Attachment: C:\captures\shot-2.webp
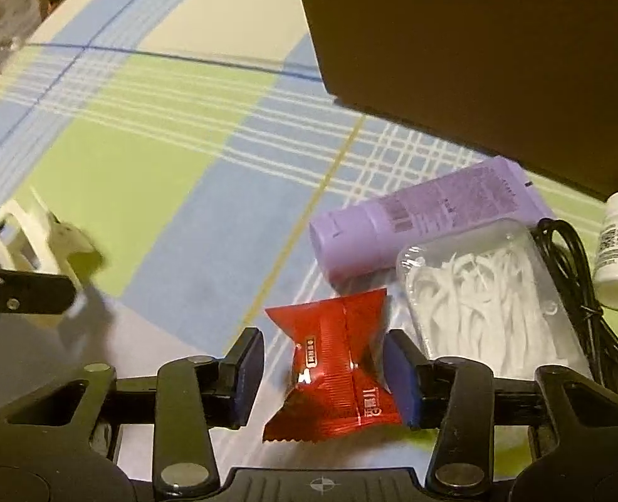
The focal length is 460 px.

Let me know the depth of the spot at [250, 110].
10.9 inches
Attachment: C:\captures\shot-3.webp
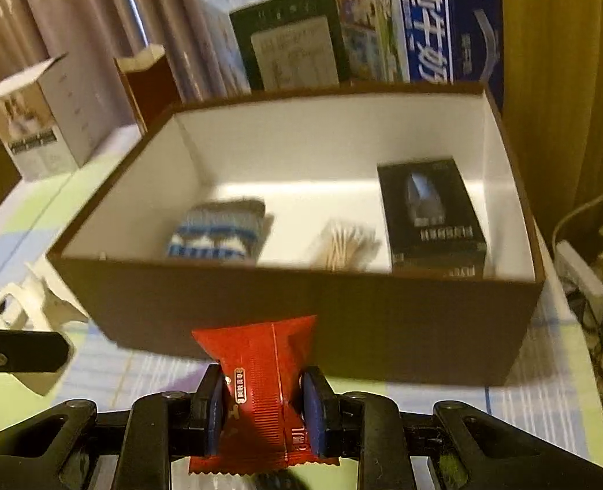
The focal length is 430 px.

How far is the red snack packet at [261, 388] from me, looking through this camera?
5.0 inches
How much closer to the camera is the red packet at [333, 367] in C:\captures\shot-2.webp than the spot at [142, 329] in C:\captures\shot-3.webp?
7.6 inches
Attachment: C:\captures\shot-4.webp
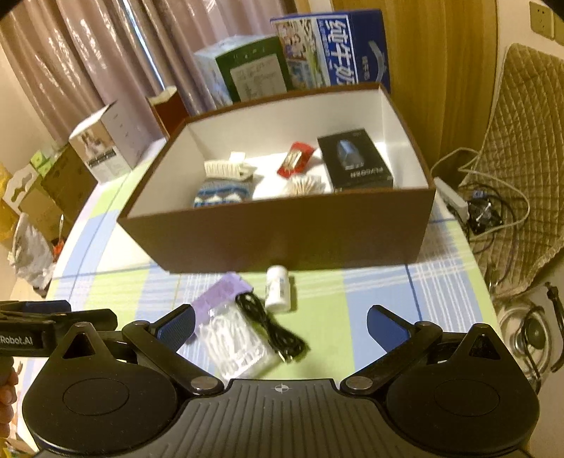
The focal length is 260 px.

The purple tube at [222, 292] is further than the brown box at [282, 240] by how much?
1.7 inches
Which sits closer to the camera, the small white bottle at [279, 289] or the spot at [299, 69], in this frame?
the small white bottle at [279, 289]
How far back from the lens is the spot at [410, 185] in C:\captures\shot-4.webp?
10.6 inches
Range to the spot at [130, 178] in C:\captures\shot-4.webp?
23.1 inches
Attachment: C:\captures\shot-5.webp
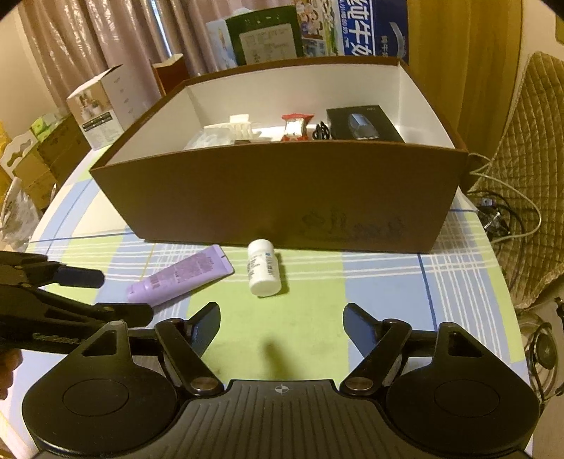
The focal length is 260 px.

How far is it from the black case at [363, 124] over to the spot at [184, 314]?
11.6 inches
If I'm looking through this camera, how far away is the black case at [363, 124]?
11.5 inches
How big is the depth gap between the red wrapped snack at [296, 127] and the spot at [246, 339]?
5.3 inches
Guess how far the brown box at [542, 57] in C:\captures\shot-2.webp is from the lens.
6.0 inches
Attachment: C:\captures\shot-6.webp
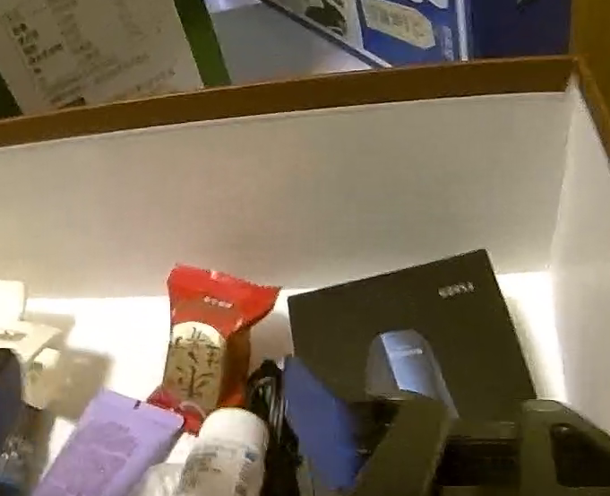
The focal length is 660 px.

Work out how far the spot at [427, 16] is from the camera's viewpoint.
12.6 inches
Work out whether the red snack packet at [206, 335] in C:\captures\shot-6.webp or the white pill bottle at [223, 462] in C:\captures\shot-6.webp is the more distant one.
the red snack packet
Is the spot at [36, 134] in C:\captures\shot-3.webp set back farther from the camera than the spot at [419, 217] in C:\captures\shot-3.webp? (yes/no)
yes
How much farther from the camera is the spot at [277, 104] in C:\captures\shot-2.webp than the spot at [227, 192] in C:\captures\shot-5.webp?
2.6 inches
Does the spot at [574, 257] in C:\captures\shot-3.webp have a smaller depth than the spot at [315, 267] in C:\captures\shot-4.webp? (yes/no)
no
